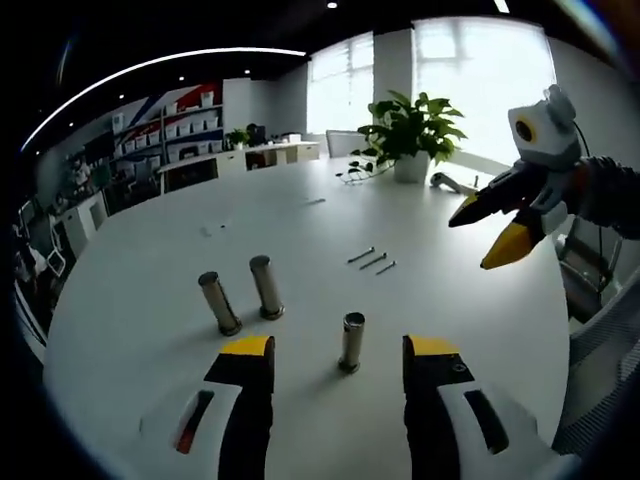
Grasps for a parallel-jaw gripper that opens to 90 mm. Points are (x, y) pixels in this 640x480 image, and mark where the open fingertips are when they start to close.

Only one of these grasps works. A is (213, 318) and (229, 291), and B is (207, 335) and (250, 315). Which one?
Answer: A

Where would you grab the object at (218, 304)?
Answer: [[199, 312], [238, 295]]

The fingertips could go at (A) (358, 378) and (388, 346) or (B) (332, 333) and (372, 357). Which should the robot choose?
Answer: B

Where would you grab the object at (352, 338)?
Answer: [[334, 359], [365, 331]]

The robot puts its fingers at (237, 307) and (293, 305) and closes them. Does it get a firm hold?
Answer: No

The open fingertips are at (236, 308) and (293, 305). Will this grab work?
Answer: No

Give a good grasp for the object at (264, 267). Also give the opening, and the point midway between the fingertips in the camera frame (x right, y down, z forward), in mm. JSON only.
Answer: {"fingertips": [[244, 292], [286, 283]], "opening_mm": 42, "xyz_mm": [-64, 41, 190]}

